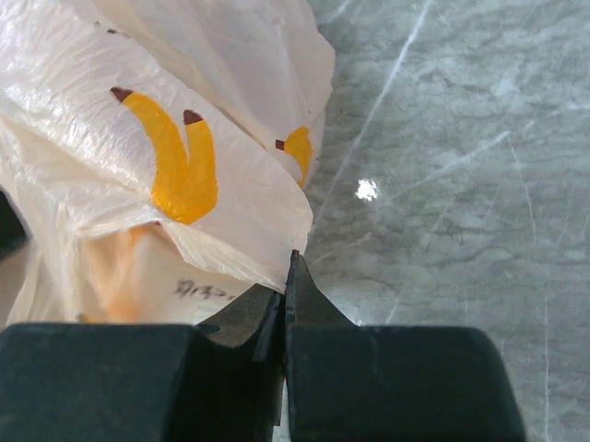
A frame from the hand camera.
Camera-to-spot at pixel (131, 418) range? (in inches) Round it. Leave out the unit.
1
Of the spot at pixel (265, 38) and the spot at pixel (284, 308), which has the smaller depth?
spot at pixel (284, 308)
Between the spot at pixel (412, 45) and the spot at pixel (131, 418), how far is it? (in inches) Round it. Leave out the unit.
11
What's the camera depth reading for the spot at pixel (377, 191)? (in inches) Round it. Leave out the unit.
10
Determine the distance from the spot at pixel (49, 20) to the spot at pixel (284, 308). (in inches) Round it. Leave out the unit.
5
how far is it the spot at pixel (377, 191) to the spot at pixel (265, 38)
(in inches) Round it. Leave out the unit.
5
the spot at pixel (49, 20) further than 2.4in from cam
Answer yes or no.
Yes
